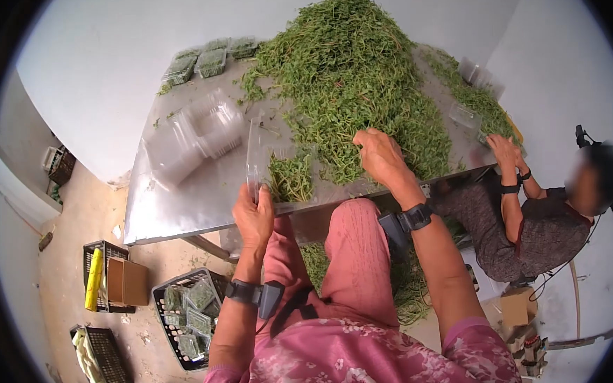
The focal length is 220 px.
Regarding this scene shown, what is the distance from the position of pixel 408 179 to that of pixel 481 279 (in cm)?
80.8

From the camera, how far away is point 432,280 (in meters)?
0.294

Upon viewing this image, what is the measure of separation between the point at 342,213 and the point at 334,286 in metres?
0.163

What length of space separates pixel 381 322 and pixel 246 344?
28.0 cm

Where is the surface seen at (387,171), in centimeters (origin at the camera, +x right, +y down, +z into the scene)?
(12.9, -3.3, 32.9)

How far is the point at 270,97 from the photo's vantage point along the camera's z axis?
58.1 centimetres

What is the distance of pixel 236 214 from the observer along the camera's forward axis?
0.358 metres

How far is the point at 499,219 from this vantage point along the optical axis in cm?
58.0

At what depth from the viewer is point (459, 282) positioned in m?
0.232

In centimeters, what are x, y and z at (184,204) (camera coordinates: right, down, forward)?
(-26.9, 2.8, 41.7)

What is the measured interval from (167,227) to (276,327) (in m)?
0.319

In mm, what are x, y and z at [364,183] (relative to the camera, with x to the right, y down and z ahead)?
(125, -17, 451)

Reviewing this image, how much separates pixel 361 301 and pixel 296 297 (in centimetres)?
20.3

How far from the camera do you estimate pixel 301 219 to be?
40.31 inches

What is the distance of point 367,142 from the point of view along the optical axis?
0.351 m

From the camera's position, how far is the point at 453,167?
0.491 meters

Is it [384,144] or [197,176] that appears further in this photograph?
[197,176]

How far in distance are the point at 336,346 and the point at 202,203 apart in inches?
14.58

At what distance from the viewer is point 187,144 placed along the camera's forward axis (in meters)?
0.391
